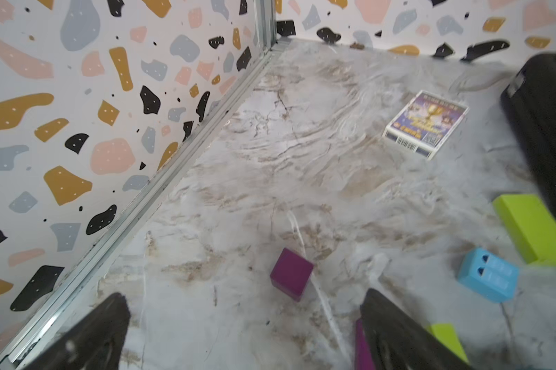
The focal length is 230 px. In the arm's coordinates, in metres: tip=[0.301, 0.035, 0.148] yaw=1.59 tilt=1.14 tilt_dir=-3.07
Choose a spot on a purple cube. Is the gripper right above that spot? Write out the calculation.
Purple cube: pixel (292, 274)
Going straight down, the gripper lands at: (262, 337)
Offset right in the picture ≈ 0.030 m
Offset up in the picture ≈ 0.039 m
Picture right, in the arm's axes = (cos(yaw), sin(yaw)) = (cos(1.59), sin(1.59)) = (-0.019, 1.000)
Picture up, in the arm's axes = (-sin(yaw), cos(yaw)) = (-1.000, -0.019)
Move = offset right × picture right + offset up × picture up = 0.030 × (-0.019, 1.000) + 0.039 × (-1.000, -0.019) = (-0.040, 0.029) m
New position = tip + move = (0.301, 0.035) + (-0.040, 0.029) = (0.261, 0.064) m
Length of the move = √((-0.040)² + 0.029²) = 0.049 m
Lined up (within 0.02 m)? 0.049 ≥ 0.02, so no
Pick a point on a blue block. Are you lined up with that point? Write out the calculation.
Blue block: pixel (488, 277)
Going straight down, the gripper lands at: (262, 337)
Offset right in the picture ≈ 0.188 m
Offset up in the picture ≈ 0.033 m
Picture right, in the arm's axes = (cos(yaw), sin(yaw)) = (cos(1.59), sin(1.59)) = (-0.019, 1.000)
Picture up, in the arm's axes = (-sin(yaw), cos(yaw)) = (-1.000, -0.019)
Move = offset right × picture right + offset up × picture up = 0.188 × (-0.019, 1.000) + 0.033 × (-1.000, -0.019) = (-0.037, 0.187) m
New position = tip + move = (0.301, 0.035) + (-0.037, 0.187) = (0.264, 0.222) m
Length of the move = √((-0.037)² + 0.187²) = 0.191 m
Lined up (within 0.02 m)? 0.191 ≥ 0.02, so no
